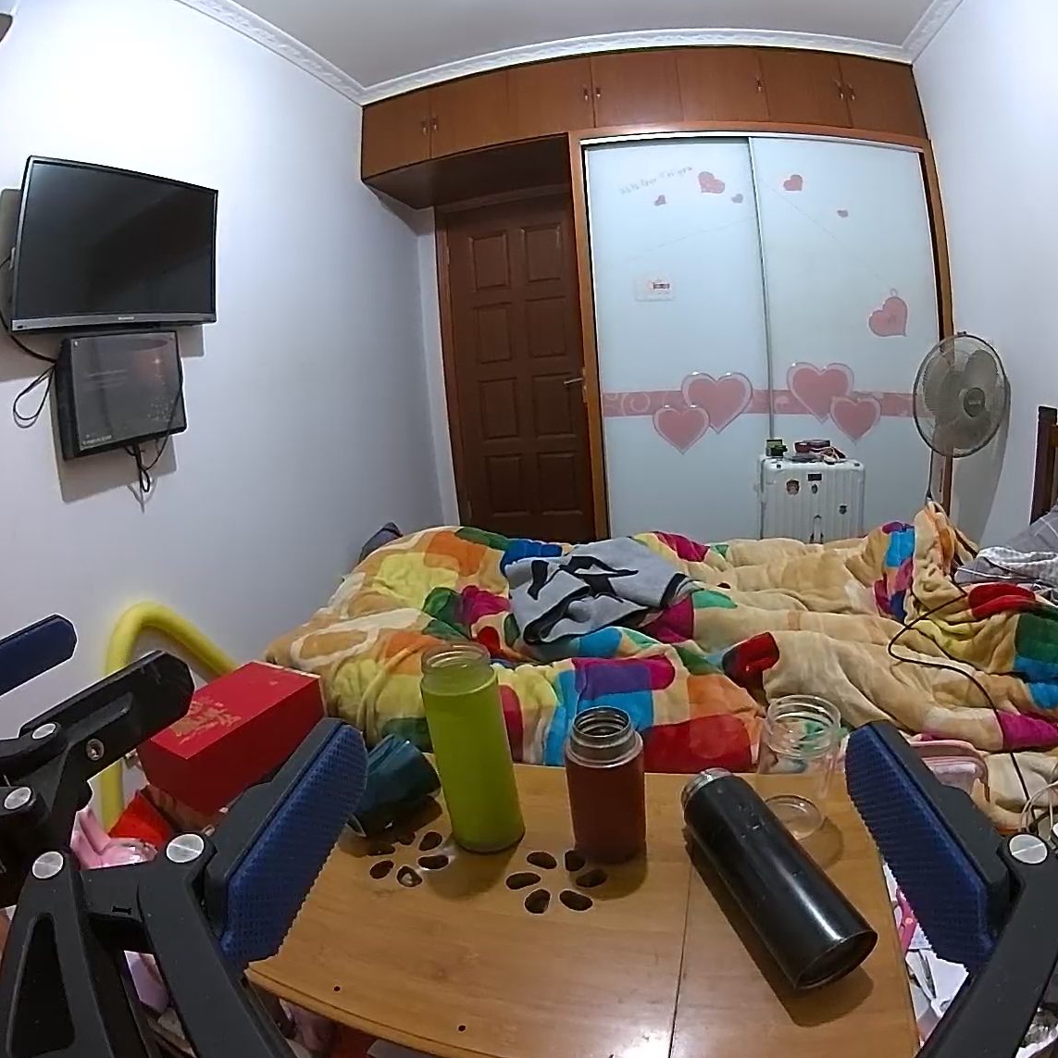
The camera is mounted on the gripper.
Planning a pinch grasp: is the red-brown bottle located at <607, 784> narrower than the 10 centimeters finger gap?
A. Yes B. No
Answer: A
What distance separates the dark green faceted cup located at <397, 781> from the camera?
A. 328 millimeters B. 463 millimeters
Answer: B
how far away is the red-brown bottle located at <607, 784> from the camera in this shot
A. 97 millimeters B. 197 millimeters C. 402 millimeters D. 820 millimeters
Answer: C
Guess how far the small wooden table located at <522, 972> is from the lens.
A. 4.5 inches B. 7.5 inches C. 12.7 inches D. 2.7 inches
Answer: C
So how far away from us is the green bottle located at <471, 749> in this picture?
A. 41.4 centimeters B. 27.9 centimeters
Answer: A
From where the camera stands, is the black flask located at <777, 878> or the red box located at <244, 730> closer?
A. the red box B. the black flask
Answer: B
